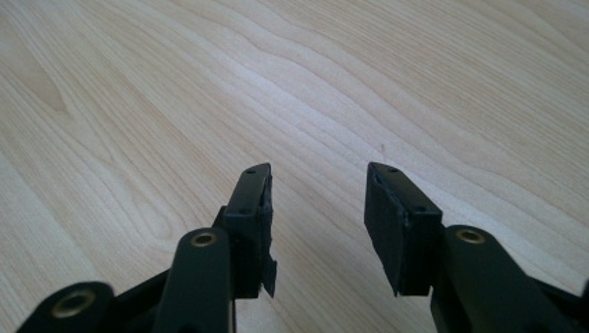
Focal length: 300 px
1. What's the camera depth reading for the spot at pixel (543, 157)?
6.0 in.
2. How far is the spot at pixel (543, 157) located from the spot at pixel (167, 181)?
7.6 in.
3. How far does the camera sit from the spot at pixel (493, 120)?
6.3 in.
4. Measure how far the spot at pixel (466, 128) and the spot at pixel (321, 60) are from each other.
3.5 in.
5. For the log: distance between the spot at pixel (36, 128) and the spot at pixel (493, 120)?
10.1 in.
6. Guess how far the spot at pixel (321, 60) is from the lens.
7.1 in.
